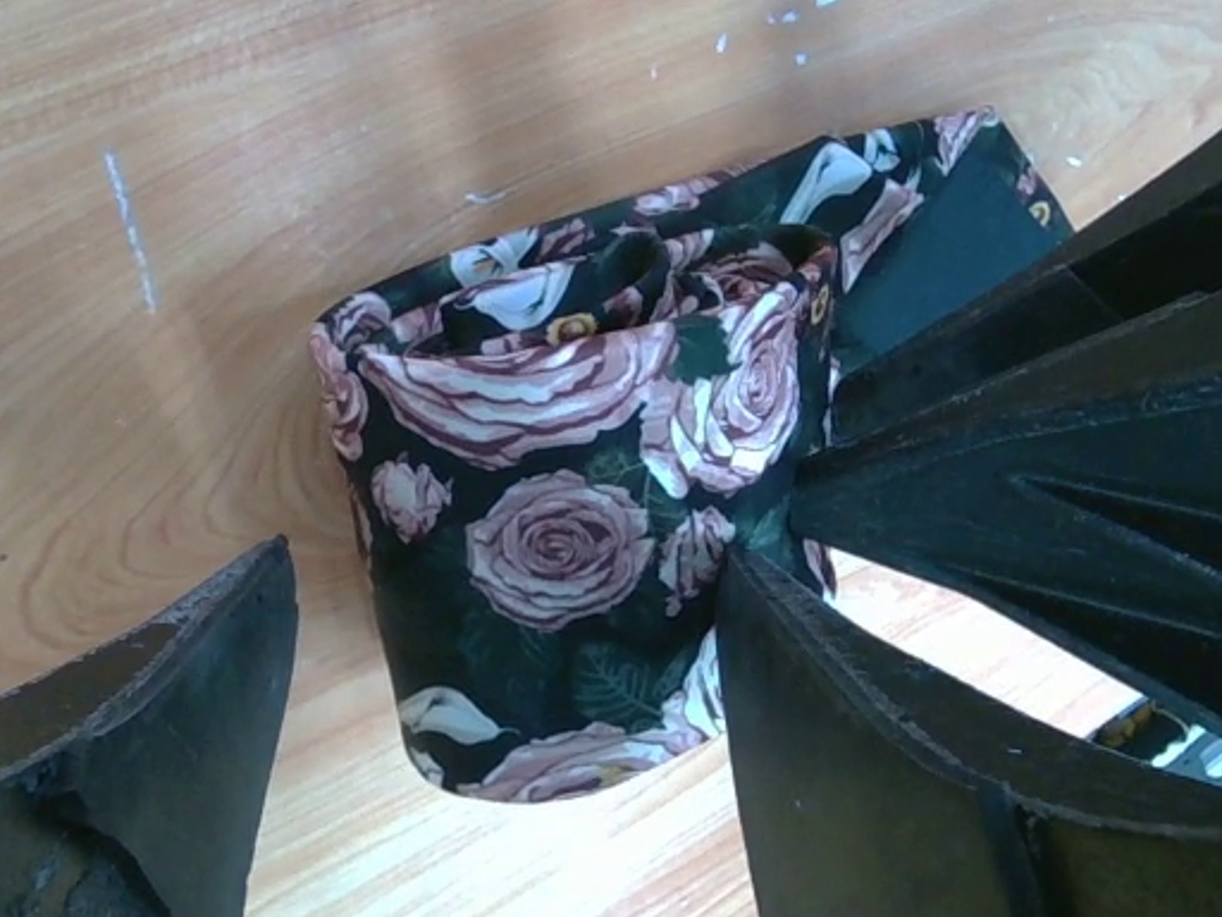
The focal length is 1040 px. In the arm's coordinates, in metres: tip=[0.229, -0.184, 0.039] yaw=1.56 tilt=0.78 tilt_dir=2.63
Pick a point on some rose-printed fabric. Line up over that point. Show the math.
Rose-printed fabric: at (576, 380)
Where the gripper would land: (505, 565)
Offset right in the picture ~ 0.001 m
Offset up in the picture ~ 0.030 m
Picture right, in the arm's axes = (cos(yaw), sin(yaw)) = (cos(1.56), sin(1.56)) = (0.011, 1.000)
Picture up, in the arm's axes = (-sin(yaw), cos(yaw)) = (-1.000, 0.011)
Move = offset right * picture right + offset up * picture up = 0.001 * (0.011, 1.000) + 0.030 * (-1.000, 0.011) = (-0.030, 0.001) m
Target = tip + move = (0.229, -0.184) + (-0.030, 0.001) = (0.199, -0.183) m
Distance to move = sqrt((-0.030)**2 + 0.001**2) = 0.030 m
Lined up before the move (within 0.02 m)? 0.030 >= 0.02, so no
